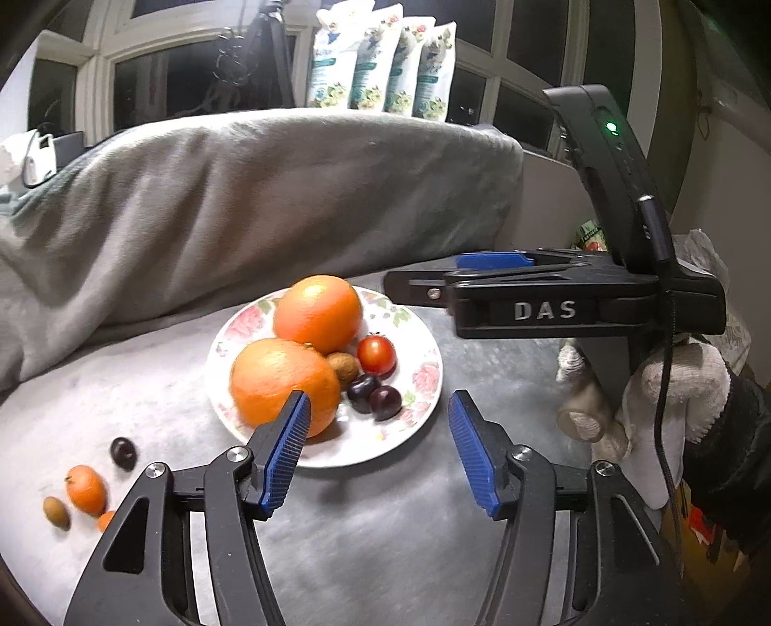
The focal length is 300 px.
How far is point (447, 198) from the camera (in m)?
0.36
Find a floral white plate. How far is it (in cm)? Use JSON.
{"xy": [354, 437], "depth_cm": 18.1}
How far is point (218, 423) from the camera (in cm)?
18.7
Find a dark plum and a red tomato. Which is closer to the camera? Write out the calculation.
Dark plum: pixel (360, 390), depth ≈ 20.2 cm
Red tomato: pixel (376, 353), depth ≈ 22.6 cm
Comparison: 20.2 < 22.6
Closer to the camera: dark plum
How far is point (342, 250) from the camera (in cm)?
33.4
